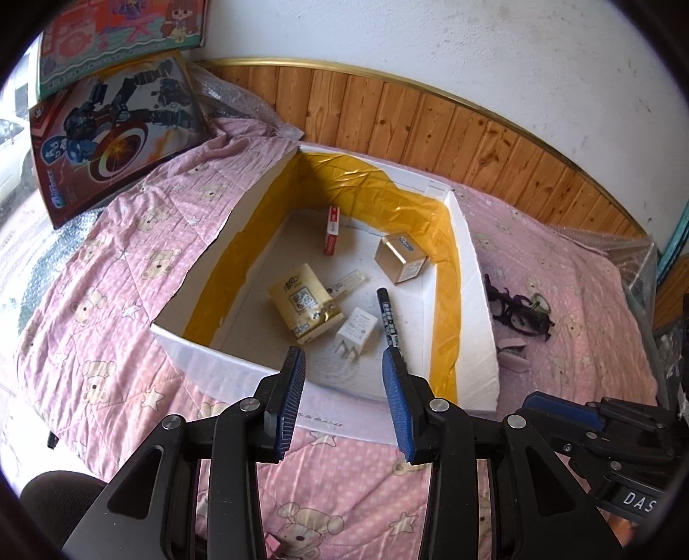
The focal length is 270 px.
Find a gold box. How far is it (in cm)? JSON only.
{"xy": [400, 258], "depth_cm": 32.3}
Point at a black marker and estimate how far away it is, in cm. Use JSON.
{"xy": [390, 319], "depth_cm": 30.1}
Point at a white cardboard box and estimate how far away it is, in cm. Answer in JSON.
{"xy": [474, 302], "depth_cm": 20.4}
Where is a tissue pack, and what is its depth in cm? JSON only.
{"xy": [301, 302], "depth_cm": 27.1}
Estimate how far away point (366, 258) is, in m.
0.377
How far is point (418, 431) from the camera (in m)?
0.069
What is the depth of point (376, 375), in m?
0.264
